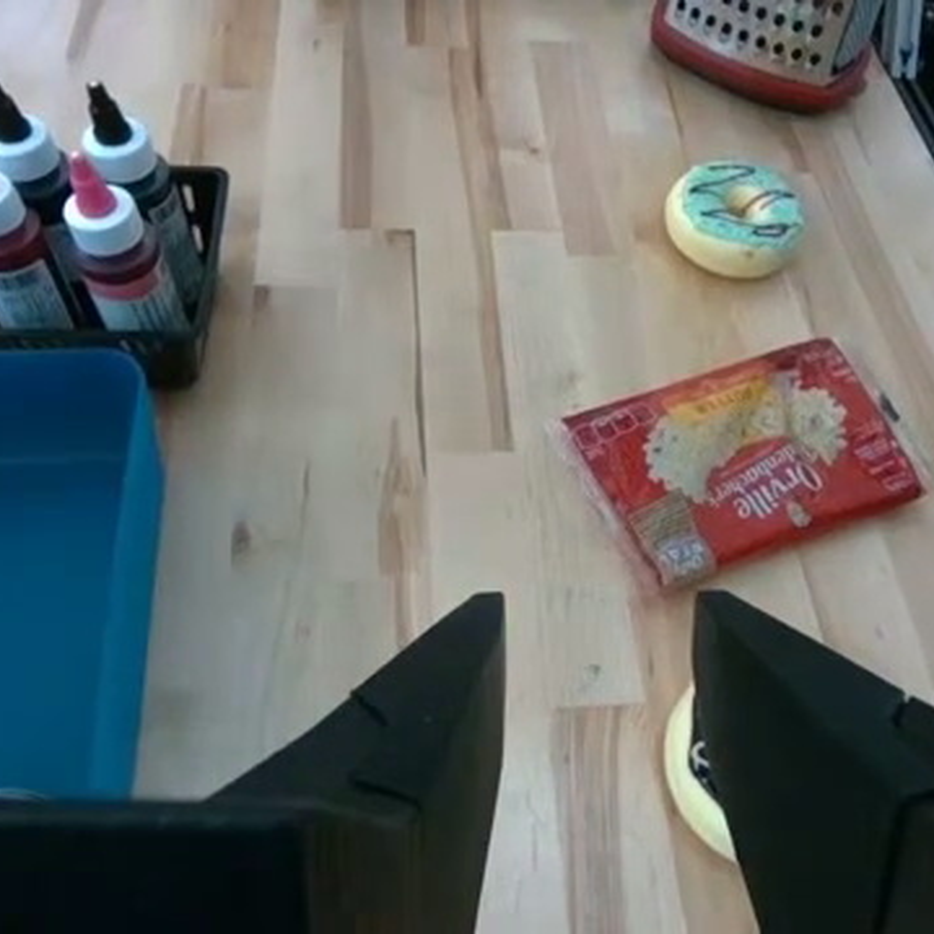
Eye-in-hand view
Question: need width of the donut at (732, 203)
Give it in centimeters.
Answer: 7.6

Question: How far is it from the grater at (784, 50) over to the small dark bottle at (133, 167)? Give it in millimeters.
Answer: 424

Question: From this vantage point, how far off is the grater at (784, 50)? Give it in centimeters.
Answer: 55.9

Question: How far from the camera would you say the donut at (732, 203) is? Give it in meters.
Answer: 0.493

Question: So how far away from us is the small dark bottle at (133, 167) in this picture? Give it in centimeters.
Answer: 36.0

